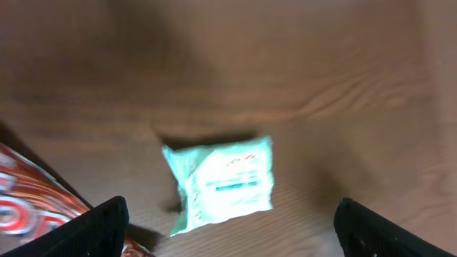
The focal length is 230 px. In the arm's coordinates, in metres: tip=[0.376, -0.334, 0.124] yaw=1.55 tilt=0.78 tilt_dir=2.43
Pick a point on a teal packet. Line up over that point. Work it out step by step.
Teal packet: at (223, 174)
Where the gripper would land: (147, 180)
Offset right in the picture ≈ 0.064 m
Offset up in the picture ≈ 0.005 m
Picture right, in the arm's axes = (cos(yaw), sin(yaw)) = (cos(1.55), sin(1.55)) = (0.021, 1.000)
Picture up, in the arm's axes = (-sin(yaw), cos(yaw)) = (-1.000, 0.021)
Move = offset right × picture right + offset up × picture up = 0.064 × (0.021, 1.000) + 0.005 × (-1.000, 0.021) = (-0.004, 0.064) m
New position = tip + move = (0.376, -0.334) + (-0.004, 0.064) = (0.372, -0.270) m
Distance to move = √((-0.004)² + 0.064²) = 0.064 m
Lined up before the move (within 0.02 m)? 0.064 ≥ 0.02, so no
